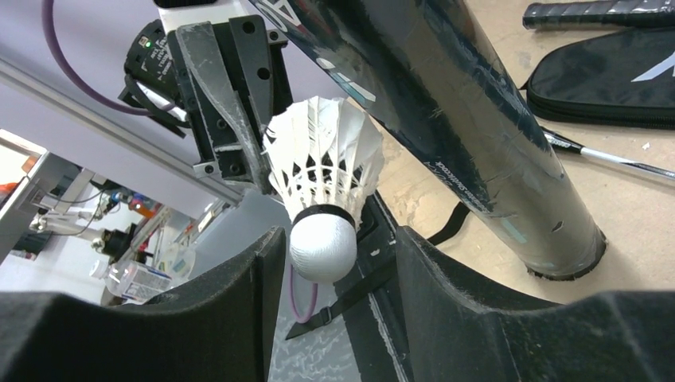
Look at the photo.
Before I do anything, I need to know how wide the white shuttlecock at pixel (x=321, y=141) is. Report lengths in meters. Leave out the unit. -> 0.045
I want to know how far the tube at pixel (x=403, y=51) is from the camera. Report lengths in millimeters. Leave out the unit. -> 135
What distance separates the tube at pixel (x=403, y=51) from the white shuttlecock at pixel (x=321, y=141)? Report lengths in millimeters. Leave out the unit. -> 51
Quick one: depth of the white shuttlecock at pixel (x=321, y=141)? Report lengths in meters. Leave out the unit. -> 0.155
